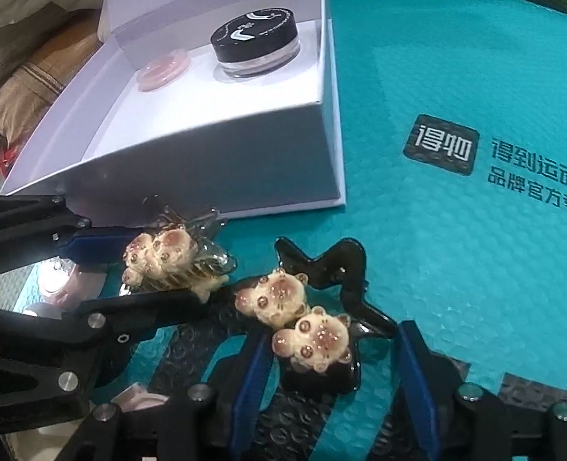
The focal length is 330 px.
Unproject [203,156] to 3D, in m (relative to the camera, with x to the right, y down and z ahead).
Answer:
(-0.033, -0.030, 0.130)

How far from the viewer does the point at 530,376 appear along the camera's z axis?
0.095m

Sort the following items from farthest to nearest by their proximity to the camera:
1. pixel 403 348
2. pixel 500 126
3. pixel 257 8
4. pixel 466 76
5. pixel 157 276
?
pixel 257 8
pixel 466 76
pixel 500 126
pixel 157 276
pixel 403 348

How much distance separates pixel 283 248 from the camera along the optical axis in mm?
129

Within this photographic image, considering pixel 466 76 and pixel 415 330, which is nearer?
pixel 415 330

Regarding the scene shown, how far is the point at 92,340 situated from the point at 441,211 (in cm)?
15.5

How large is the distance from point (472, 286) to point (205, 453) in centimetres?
11.8

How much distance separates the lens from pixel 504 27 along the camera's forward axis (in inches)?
8.28

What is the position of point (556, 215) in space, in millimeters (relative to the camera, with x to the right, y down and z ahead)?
(134, -9, 123)

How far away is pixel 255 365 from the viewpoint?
0.306ft

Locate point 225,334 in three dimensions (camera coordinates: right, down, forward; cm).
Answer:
(-2.7, 4.6, 14.1)

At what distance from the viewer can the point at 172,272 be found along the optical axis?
0.402ft

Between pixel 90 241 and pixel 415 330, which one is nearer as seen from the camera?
pixel 415 330

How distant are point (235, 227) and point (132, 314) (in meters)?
0.070

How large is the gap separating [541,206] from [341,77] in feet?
0.502

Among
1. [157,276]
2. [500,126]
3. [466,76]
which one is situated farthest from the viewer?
[466,76]

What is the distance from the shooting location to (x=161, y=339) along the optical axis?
0.148 m

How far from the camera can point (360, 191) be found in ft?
0.518

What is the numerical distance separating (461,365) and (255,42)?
0.747 feet

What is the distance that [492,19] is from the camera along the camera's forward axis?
0.724 ft

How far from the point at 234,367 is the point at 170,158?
87mm

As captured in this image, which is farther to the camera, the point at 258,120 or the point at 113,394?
the point at 113,394

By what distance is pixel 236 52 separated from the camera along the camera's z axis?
0.212 m
